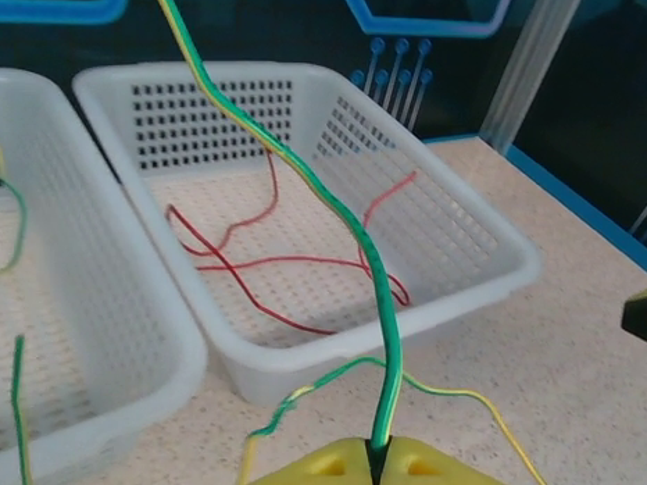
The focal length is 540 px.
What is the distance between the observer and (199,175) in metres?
0.562

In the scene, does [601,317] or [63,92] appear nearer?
[63,92]

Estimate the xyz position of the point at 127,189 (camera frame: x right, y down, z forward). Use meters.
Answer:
(-0.129, -0.034, 0.371)

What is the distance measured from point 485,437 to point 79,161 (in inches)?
13.87

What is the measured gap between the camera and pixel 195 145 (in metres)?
0.557

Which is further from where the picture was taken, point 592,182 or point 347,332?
point 592,182

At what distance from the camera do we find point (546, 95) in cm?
76.6

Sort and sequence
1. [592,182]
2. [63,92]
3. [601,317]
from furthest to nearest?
[592,182], [601,317], [63,92]

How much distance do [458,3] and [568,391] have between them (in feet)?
1.535

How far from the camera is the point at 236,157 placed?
0.584m

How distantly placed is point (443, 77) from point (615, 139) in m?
0.242

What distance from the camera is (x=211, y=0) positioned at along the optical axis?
506mm

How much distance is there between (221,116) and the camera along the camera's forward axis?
555mm

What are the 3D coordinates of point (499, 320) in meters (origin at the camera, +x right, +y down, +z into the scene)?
(0.166, 0.074, 0.497)

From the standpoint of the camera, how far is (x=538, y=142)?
791 mm

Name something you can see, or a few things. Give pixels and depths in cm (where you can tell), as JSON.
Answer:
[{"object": "green-and-yellow wire", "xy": [374, 274]}, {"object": "speckled table", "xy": [593, 414], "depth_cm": 43.0}]

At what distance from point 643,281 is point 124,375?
561 millimetres

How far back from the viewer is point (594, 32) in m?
0.688
